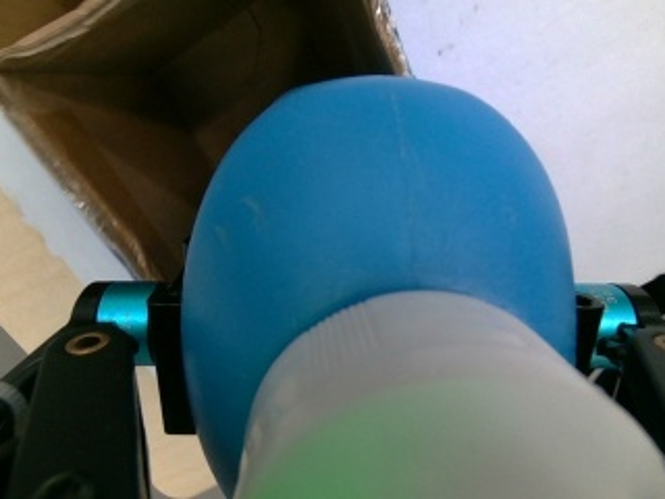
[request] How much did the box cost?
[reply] The photo can't show that.
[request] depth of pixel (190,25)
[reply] 210 mm
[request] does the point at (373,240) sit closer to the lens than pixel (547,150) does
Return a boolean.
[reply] true
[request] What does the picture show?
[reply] A robot gripper holds a rounded blue object with a whitish, translucent part in front of it, near an open cardboard box on a pale surface.
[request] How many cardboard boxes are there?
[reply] There is one cardboard box.
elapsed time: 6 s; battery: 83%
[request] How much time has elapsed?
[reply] 6 seconds have elapsed.
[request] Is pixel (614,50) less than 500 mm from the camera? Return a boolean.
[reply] true
